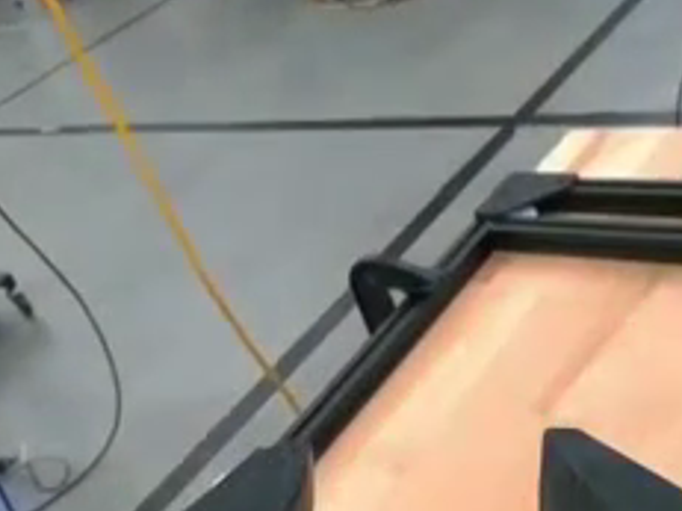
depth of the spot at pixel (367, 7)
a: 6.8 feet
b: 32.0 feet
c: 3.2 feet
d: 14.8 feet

d

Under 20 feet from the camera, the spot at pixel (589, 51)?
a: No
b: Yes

b

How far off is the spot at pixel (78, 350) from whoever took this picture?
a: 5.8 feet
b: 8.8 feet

b

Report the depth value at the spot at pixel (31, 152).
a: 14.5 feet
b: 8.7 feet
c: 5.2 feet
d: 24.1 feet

a

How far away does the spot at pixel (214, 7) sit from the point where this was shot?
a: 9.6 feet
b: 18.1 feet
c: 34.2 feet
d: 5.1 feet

b

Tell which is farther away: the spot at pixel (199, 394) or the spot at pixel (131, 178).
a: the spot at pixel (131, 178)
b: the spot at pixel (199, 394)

a

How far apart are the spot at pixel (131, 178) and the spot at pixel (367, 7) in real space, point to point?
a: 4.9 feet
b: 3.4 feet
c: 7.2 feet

a

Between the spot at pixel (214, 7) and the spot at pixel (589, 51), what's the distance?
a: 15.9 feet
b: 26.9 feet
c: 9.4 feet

c

